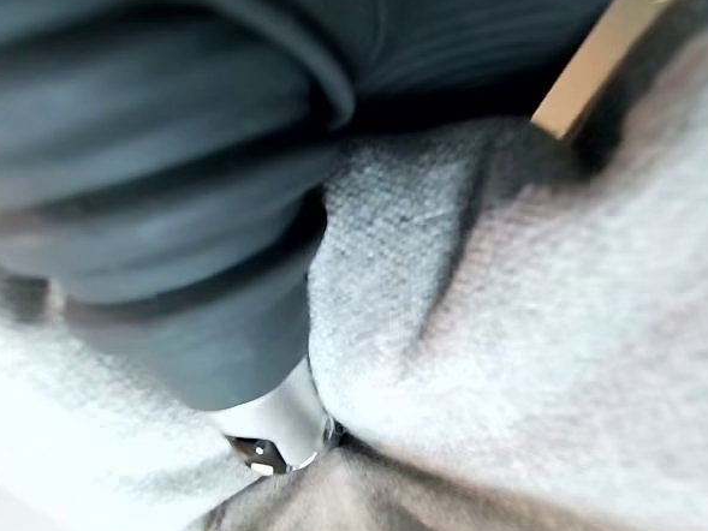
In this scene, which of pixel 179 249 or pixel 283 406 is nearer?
pixel 179 249

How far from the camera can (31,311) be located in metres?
0.076

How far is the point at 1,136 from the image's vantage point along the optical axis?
4.6 centimetres

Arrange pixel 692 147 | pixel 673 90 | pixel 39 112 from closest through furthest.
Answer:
pixel 39 112 → pixel 673 90 → pixel 692 147

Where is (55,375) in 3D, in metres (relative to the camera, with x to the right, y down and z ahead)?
(-0.065, 0.024, 0.078)

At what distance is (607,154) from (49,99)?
3.54 inches

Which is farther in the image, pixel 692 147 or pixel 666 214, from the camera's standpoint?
pixel 692 147

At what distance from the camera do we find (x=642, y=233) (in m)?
0.064

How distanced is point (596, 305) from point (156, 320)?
75mm

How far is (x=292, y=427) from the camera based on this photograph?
8.7cm

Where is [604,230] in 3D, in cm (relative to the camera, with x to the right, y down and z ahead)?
(4.5, -0.6, 6.7)

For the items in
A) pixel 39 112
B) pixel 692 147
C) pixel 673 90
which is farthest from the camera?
pixel 692 147

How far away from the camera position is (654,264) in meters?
0.062

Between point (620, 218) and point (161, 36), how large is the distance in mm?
75

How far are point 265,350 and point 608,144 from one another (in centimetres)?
7.9

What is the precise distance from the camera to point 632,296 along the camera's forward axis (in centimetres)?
6.4

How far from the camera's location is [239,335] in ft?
0.211

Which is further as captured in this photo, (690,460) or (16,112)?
(690,460)

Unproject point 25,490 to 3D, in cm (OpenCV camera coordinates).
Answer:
(-8.3, 5.7, 8.7)

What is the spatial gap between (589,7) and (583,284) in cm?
8.3

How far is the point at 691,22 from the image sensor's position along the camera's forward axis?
66 mm

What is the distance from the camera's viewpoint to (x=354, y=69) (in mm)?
64
